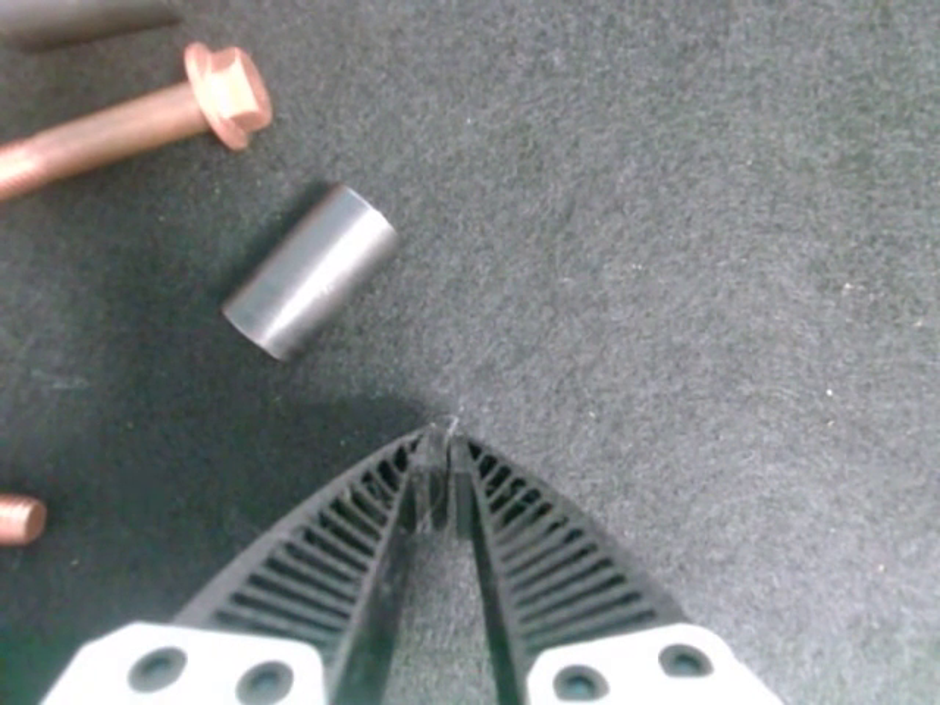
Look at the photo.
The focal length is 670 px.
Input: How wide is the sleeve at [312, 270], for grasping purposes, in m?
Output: 0.017 m
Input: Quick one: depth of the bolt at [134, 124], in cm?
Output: 13.6 cm
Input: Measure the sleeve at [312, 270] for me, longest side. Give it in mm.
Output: 34 mm
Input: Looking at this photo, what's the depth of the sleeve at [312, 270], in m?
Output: 0.127 m
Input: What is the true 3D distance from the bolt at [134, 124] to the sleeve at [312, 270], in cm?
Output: 4.9 cm
